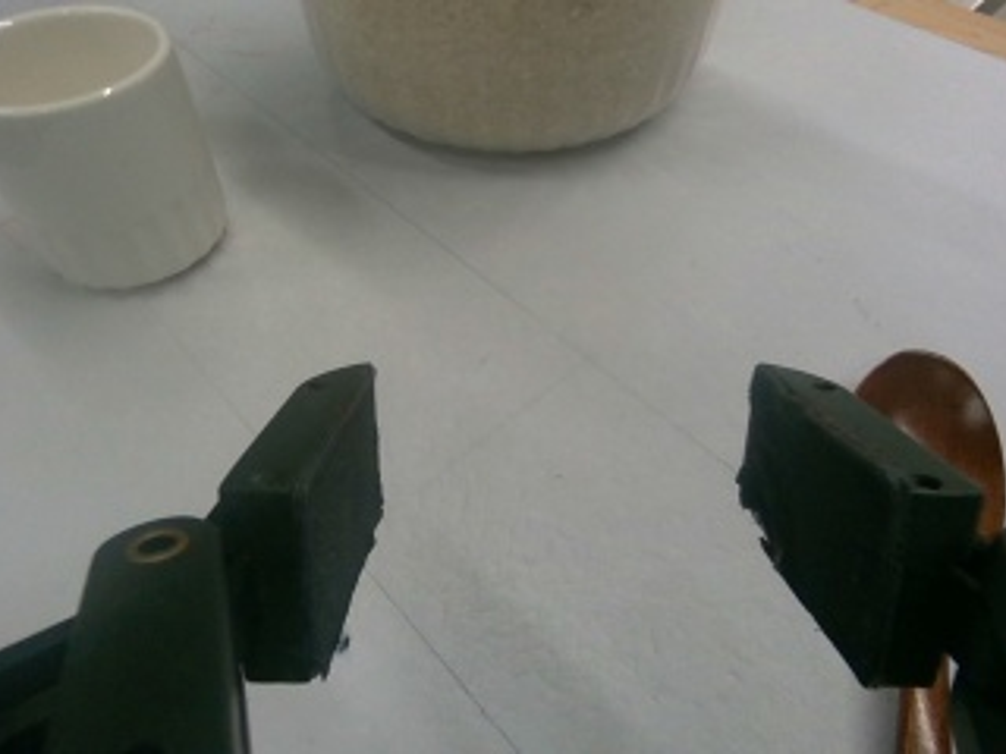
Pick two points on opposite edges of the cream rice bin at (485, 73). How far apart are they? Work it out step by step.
Actual span ≈ 13.6 cm
Opposite edges: (337, 75), (686, 75)
Apparent span = 686 − 337 = 349 px
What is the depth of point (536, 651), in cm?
16.0
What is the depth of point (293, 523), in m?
0.070
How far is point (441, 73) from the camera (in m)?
0.235
